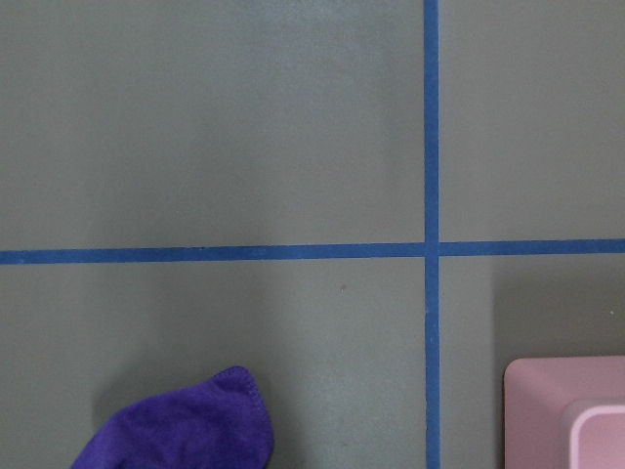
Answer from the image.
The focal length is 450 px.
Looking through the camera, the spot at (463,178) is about 12.4 inches away.
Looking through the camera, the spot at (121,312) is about 12.7 inches away.
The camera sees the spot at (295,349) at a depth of 12.7 inches.
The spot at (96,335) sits 12.7 inches from the camera.
